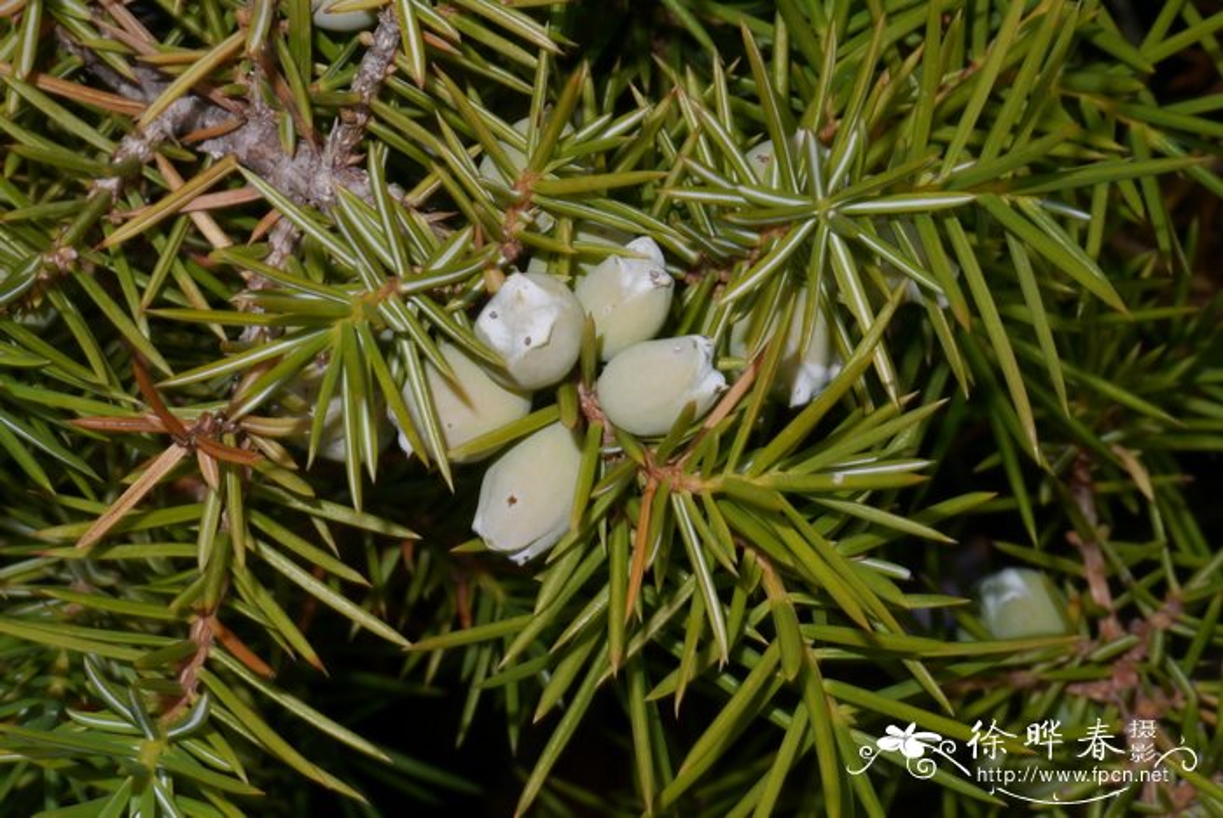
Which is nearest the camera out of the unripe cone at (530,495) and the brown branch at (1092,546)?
The unripe cone.
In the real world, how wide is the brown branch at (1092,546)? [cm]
0.2 cm.
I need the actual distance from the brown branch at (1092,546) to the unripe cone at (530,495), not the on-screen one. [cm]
6.0 cm.
